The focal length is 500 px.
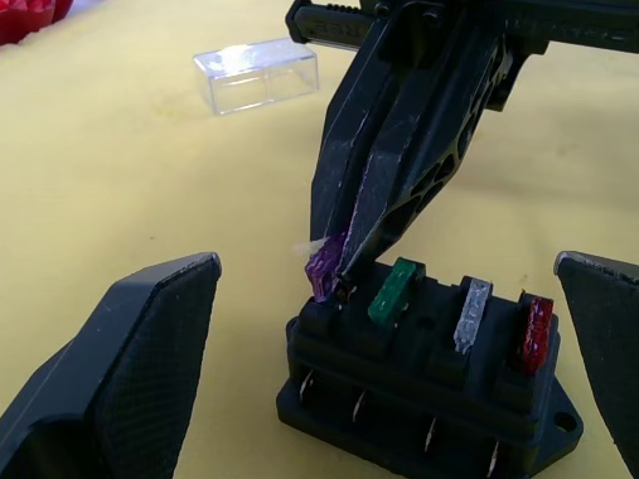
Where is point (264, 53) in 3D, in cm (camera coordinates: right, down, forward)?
(-3.2, -10.7, 28.5)

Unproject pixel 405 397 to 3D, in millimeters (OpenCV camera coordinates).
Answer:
(20, 37, 116)

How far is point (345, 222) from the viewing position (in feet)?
0.404

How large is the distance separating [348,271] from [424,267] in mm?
20

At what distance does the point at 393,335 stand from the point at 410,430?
26mm

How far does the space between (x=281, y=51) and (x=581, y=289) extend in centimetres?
23.7

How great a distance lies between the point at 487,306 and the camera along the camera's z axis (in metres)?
0.121

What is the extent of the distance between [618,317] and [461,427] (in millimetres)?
51

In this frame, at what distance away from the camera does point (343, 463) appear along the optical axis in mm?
128

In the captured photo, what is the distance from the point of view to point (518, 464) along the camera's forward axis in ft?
0.362

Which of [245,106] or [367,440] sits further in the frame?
[245,106]

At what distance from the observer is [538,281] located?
16.7 centimetres

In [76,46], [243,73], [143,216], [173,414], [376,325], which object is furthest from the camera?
[76,46]

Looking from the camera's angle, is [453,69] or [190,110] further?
[190,110]

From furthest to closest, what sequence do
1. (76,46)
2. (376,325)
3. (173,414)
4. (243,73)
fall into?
(76,46)
(243,73)
(376,325)
(173,414)

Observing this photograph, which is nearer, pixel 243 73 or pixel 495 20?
pixel 495 20

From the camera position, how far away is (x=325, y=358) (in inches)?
4.74

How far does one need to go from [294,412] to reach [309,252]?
0.140 feet

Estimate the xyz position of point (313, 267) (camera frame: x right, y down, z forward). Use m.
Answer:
(-0.002, 0.007, 0.122)

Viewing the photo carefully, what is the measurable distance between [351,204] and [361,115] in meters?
0.023

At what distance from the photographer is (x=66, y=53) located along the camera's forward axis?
1.156ft

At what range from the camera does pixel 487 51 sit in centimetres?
12.5

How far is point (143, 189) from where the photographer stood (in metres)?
0.222
